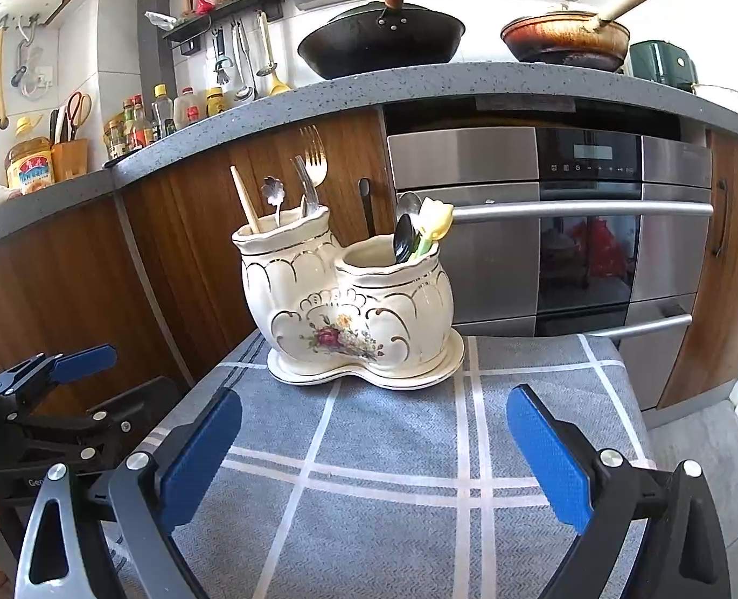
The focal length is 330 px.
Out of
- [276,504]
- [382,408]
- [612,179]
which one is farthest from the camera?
[612,179]

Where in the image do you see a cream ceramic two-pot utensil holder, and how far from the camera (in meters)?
[354, 291], 0.238 meters

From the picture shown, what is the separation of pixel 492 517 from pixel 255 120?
473 millimetres

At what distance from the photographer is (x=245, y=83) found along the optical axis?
2.638 feet

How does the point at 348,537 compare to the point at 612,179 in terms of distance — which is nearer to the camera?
the point at 348,537

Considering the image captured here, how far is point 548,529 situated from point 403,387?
15.6cm

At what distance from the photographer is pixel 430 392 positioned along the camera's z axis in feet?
0.886

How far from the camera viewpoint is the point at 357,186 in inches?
16.68

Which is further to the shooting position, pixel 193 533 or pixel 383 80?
pixel 383 80

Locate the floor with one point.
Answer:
(709, 458)

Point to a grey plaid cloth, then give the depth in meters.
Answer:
(391, 458), 0.218 meters

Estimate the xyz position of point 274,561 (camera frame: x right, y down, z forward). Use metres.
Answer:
(-0.058, 0.161, 0.150)

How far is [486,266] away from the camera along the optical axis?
1.493 feet

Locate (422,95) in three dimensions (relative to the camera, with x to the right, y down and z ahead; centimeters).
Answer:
(6.3, -24.1, 33.5)

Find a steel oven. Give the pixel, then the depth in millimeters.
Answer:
[591,238], 413 millimeters

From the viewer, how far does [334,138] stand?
39.6 cm

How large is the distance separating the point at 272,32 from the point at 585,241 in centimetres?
102.9

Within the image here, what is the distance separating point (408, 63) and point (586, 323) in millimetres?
580

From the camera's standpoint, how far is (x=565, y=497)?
6.3 centimetres

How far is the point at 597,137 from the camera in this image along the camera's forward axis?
0.345 metres

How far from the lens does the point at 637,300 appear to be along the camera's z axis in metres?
0.445
